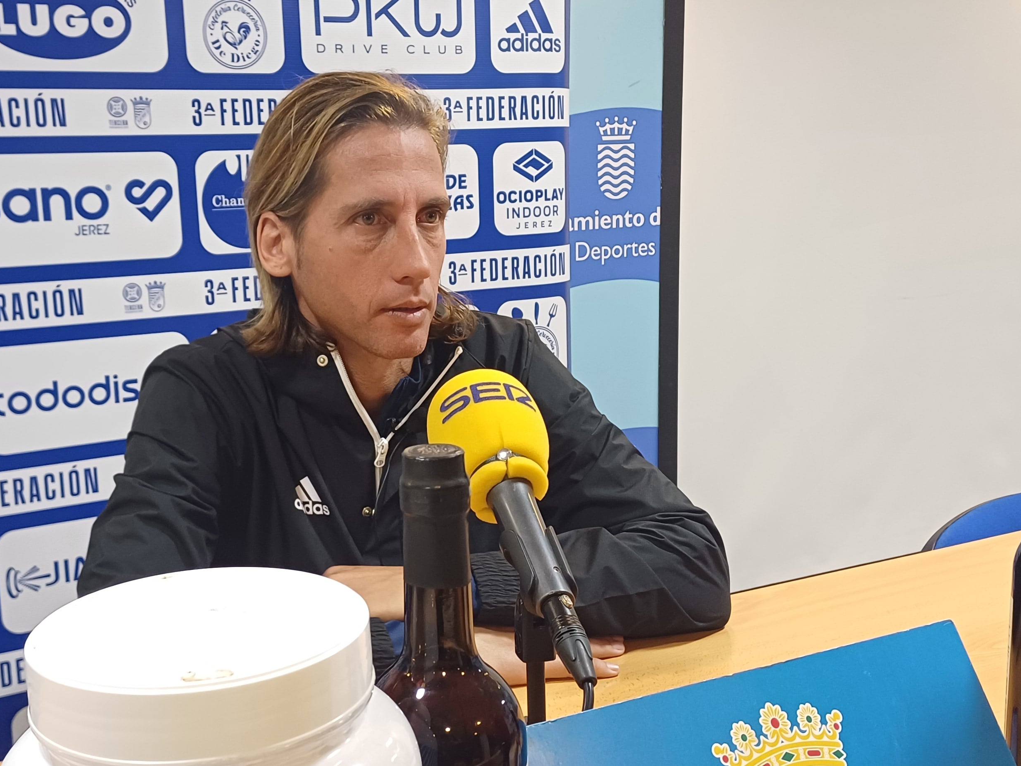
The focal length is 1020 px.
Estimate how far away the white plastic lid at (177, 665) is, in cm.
38.3
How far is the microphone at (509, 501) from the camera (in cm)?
79.4
